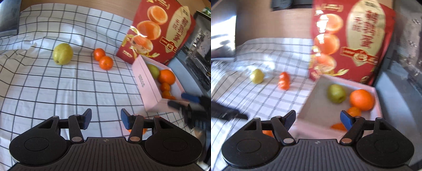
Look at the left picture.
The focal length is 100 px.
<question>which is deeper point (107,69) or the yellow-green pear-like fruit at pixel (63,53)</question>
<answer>point (107,69)</answer>
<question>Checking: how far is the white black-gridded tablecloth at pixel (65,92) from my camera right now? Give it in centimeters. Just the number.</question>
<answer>21.8</answer>
